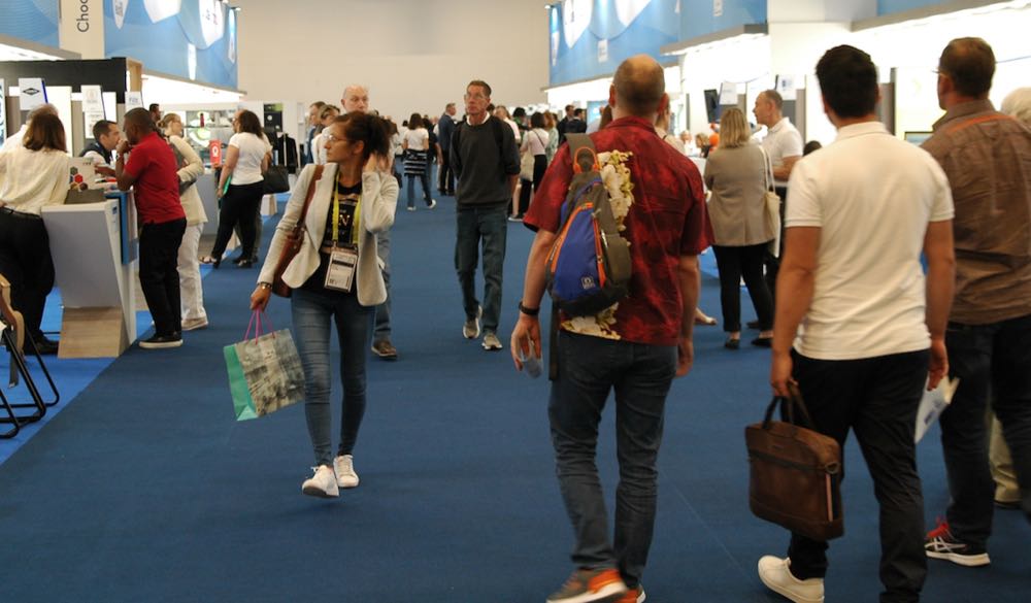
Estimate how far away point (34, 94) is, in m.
10.20
